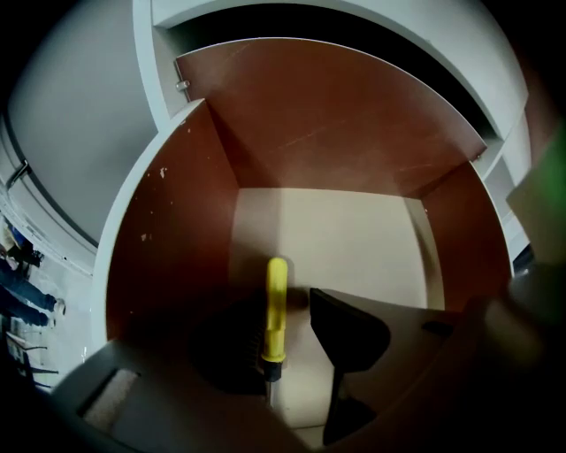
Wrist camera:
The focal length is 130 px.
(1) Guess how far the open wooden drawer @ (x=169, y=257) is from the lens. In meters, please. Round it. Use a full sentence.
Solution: The open wooden drawer @ (x=169, y=257) sits 0.05 meters from the camera.
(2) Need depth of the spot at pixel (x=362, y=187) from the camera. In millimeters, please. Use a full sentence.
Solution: The spot at pixel (x=362, y=187) is at a depth of 148 millimeters.
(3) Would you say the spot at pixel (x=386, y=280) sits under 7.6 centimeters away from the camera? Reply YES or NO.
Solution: NO
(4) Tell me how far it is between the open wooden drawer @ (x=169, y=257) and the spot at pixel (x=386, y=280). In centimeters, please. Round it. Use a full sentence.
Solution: A straight line from the open wooden drawer @ (x=169, y=257) to the spot at pixel (x=386, y=280) would be 18 centimeters long.
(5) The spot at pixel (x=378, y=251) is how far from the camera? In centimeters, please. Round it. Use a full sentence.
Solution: In camera coordinates, the spot at pixel (x=378, y=251) has a depth of 13 centimeters.
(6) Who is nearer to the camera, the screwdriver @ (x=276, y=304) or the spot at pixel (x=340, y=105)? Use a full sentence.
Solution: Of the screwdriver @ (x=276, y=304) and the spot at pixel (x=340, y=105), the camera is closer to the spot at pixel (x=340, y=105).
